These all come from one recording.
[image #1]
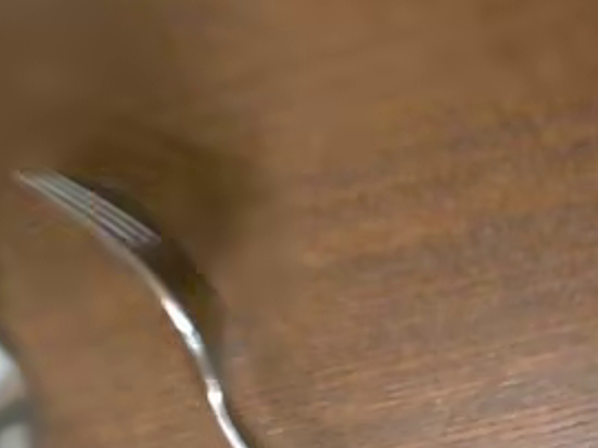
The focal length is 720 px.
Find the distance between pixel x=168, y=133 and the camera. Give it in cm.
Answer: Its depth is about 19.7 centimetres.
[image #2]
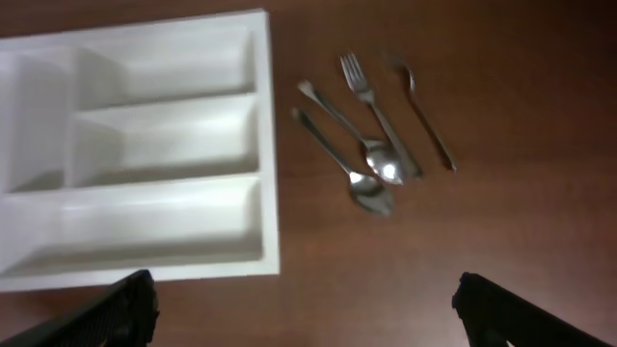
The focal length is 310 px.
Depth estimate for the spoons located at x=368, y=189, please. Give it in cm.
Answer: Approximately 40.9 centimetres.
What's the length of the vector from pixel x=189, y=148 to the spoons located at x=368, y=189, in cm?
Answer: I'd say 25.2 centimetres.
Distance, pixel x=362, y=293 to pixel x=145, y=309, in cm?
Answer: About 33.6 centimetres.
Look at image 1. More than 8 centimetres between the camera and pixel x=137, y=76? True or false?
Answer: true
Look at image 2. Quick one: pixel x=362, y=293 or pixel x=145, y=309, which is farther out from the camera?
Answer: Farther: pixel x=362, y=293
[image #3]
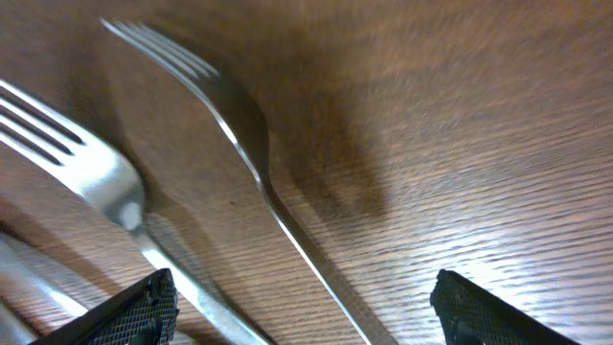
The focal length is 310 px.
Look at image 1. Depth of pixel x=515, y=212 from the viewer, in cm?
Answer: Pixel x=515, y=212 sits about 19.5 centimetres away.
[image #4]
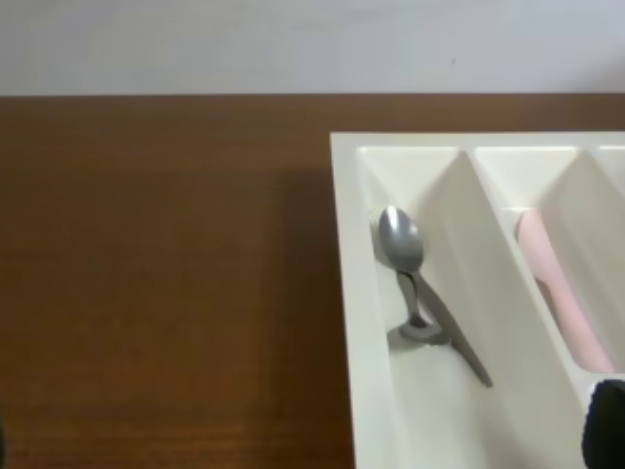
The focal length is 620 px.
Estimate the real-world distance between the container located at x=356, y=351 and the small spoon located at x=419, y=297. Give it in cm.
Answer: 10.4 centimetres
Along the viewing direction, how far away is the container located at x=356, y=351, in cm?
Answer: Looks like 27.2 centimetres.
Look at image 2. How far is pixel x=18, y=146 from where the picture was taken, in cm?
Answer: Looks like 41.2 centimetres.
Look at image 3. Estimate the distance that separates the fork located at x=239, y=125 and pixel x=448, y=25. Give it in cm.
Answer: Around 8.4 centimetres.
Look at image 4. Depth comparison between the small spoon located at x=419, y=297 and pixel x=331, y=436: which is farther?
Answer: Probably the small spoon located at x=419, y=297.
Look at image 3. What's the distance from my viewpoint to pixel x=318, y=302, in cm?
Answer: The depth is 13.1 centimetres.
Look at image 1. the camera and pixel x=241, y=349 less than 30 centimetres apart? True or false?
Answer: true
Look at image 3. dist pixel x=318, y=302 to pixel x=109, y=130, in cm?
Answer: Roughly 11.1 centimetres in a straight line.
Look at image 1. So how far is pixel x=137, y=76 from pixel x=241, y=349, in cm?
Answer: Approximately 8.1 centimetres.
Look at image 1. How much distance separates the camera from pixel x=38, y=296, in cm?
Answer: About 19.2 centimetres from the camera.
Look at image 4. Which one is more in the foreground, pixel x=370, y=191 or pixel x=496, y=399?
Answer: Pixel x=496, y=399 is closer to the camera.
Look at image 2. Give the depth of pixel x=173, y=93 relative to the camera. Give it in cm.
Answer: 45.2 centimetres, roughly.
